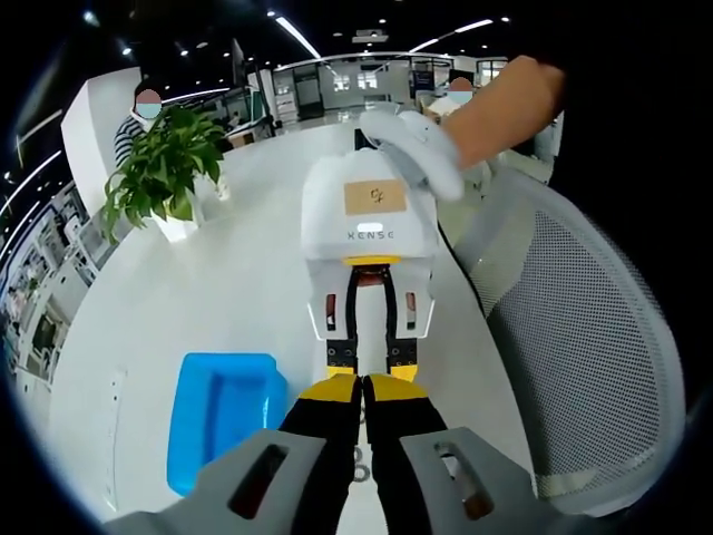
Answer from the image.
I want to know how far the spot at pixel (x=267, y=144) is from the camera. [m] 1.241
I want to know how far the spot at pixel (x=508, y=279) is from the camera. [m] 0.273
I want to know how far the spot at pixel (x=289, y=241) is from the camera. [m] 0.423
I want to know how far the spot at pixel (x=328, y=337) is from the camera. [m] 0.166
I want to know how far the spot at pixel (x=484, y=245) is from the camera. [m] 0.314
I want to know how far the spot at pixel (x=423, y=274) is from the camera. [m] 0.158
